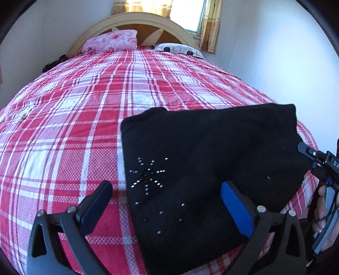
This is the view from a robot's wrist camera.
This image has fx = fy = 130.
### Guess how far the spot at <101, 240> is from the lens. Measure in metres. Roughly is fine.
Around 0.08 metres.

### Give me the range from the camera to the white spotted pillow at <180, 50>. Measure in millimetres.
1134 millimetres, roughly.

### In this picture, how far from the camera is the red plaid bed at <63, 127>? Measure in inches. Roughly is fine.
Around 6 inches.

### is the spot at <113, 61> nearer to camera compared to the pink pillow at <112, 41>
yes

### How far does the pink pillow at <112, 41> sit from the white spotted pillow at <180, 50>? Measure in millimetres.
I'd say 720 millimetres.

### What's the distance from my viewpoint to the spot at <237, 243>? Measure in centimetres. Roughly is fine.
That's 7 centimetres.

